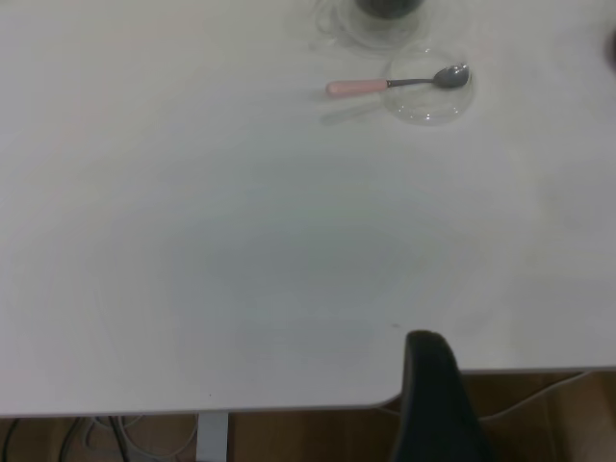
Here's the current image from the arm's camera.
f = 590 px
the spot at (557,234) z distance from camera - 50.2 centimeters
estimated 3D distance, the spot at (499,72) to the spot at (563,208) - 15.1 centimeters
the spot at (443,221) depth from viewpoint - 51.0 centimeters
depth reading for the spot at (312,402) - 45.4 centimeters
